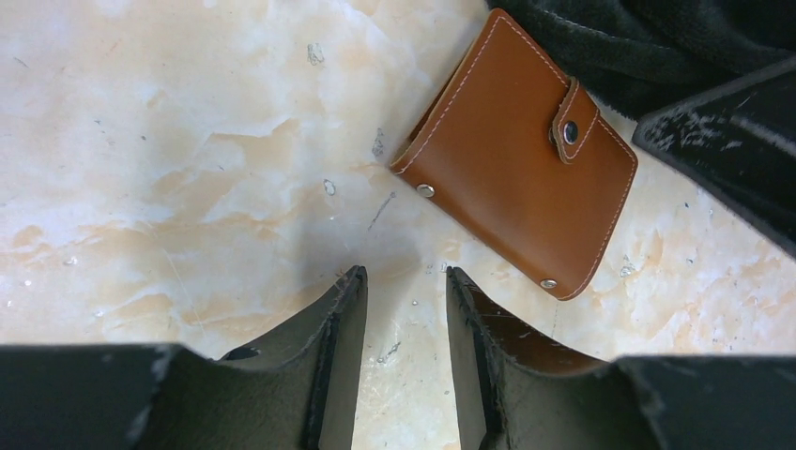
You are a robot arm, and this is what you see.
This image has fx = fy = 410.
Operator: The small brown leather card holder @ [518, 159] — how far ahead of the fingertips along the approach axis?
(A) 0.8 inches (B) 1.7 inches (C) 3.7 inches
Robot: B
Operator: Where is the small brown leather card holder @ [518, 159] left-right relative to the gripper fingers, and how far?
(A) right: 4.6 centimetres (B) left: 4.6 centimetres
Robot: A
